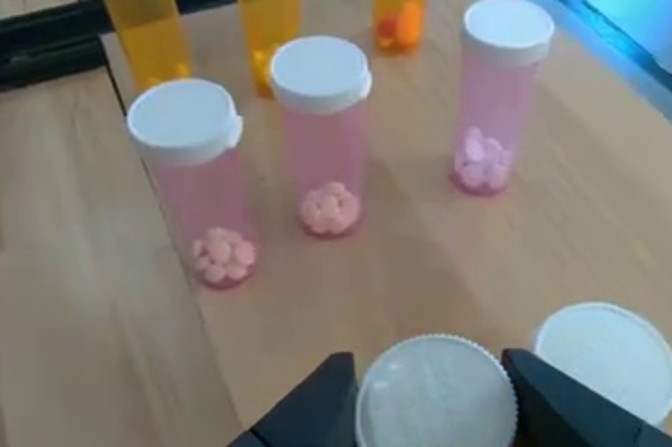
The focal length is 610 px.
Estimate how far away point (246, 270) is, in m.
0.192
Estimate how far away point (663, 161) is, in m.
0.230
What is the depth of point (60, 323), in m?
0.356
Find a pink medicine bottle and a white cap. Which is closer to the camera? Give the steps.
Pink medicine bottle: pixel (507, 23), depth: about 17.4 cm
White cap: pixel (436, 405), depth: about 9.4 cm
Comparison: 9.4 < 17.4
Closer: white cap
